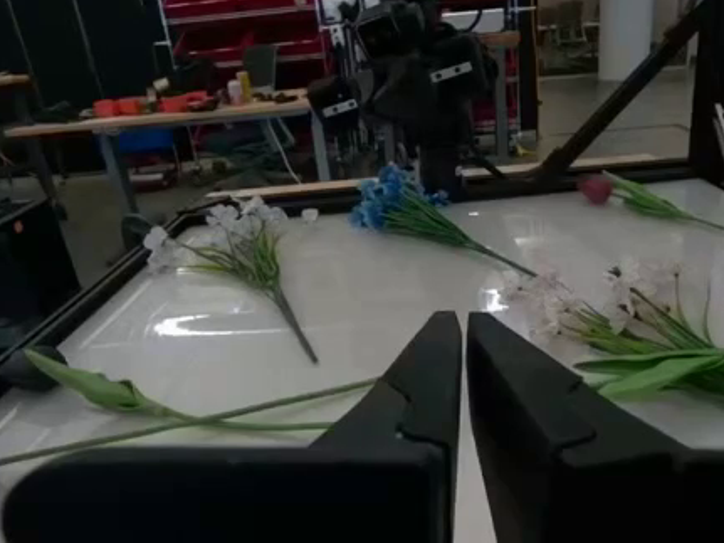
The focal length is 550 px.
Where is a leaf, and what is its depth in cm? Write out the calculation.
Position in the image: (115, 394)
Edge pixels: (40, 370), (161, 408)
Size in pixels = √((161 - 40)² + (408 - 370)²) = 127 px
Actual size ≈ 9.5 cm
Depth = focal length × actual size / size in pixels = 550 × 9.5 / 127 = 41.1 cm
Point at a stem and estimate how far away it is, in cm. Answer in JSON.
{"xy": [338, 390], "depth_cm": 39.5}
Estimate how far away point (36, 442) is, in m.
0.375
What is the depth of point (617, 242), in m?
0.583
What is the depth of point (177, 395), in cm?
41.2
